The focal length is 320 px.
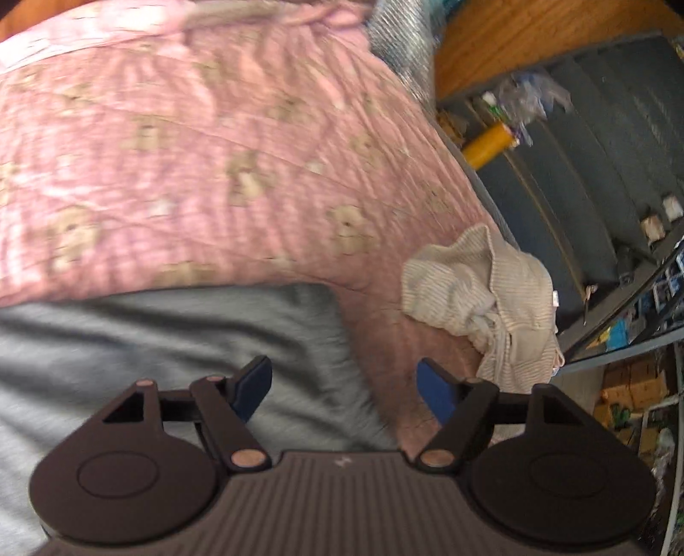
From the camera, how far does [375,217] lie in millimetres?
349

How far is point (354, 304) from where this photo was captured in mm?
297

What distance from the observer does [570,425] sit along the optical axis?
0.217ft

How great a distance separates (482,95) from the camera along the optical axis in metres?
1.176

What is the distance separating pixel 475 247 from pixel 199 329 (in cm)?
29.3

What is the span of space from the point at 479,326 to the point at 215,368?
0.258 metres

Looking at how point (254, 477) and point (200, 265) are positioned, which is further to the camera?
point (200, 265)

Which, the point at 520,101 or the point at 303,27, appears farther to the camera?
the point at 520,101

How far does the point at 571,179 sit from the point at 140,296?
1.668 meters

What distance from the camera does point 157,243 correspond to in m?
0.223

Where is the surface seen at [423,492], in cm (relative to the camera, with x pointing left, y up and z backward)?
(-1.5, -3.8, -5.0)

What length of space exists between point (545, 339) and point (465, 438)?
318mm

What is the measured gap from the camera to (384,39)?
0.494 meters

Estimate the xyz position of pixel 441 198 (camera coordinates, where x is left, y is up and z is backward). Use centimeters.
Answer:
(-13.7, 13.1, -42.7)

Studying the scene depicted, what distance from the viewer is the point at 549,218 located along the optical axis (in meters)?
1.256

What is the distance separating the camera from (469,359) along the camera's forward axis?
0.348 m

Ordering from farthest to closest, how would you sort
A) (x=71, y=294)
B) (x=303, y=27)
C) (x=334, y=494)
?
(x=303, y=27)
(x=71, y=294)
(x=334, y=494)

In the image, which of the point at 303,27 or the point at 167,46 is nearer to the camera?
the point at 167,46

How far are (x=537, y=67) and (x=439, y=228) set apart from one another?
1.522m

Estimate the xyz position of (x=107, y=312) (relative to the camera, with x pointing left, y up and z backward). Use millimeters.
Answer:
(175, -16, -186)

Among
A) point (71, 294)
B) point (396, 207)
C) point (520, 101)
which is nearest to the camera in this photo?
point (71, 294)

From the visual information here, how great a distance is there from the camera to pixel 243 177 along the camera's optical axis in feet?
0.927

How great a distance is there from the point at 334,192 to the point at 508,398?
11.31 inches
